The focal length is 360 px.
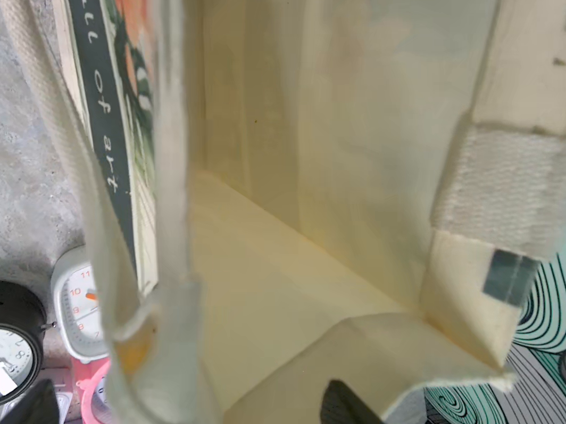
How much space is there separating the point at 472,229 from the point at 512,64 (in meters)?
0.052

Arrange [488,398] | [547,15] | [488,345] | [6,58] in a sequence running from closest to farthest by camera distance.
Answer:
1. [547,15]
2. [488,345]
3. [6,58]
4. [488,398]

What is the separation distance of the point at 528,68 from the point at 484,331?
8.3cm

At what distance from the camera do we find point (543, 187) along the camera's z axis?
0.130 metres

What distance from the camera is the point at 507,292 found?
0.142 m

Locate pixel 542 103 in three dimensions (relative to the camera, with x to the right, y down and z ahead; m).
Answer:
(0.077, -0.032, 0.133)

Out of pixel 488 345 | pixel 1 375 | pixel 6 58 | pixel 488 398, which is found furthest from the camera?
pixel 488 398

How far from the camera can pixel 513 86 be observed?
0.448 ft

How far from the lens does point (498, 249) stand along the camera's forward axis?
0.141 meters

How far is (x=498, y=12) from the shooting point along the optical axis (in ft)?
0.434

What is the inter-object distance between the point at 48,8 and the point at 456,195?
277mm

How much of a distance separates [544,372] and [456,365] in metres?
0.552

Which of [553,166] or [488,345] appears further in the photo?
[488,345]

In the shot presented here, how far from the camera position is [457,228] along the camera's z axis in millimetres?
146

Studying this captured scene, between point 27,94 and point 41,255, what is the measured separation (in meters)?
0.130

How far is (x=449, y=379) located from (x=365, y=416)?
0.069 metres

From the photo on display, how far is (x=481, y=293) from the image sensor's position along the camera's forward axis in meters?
0.147

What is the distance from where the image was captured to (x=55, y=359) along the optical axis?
31.6 cm

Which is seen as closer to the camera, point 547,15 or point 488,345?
point 547,15

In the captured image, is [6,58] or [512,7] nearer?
[512,7]

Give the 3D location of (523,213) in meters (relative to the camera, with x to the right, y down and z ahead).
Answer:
(0.071, 0.000, 0.134)

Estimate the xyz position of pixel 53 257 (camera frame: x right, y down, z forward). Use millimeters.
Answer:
(-204, 39, 282)

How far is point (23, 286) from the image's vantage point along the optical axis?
27.4 centimetres
